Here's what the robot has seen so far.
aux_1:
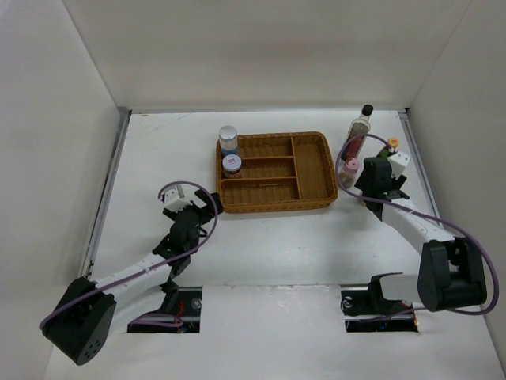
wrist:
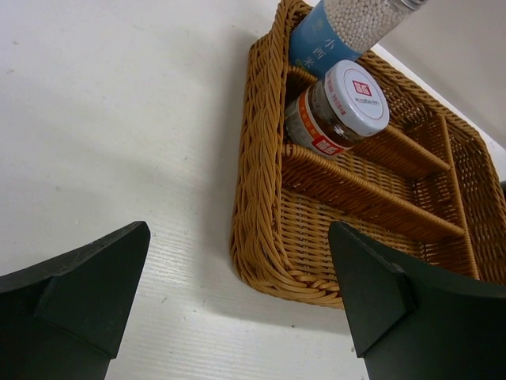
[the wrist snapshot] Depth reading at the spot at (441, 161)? 36.7 centimetres
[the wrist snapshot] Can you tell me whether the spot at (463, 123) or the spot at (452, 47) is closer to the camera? the spot at (463, 123)
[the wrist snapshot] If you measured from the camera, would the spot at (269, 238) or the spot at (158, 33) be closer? the spot at (269, 238)
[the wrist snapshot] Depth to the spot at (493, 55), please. 56.0 centimetres
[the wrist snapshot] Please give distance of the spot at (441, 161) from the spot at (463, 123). 13.2 centimetres
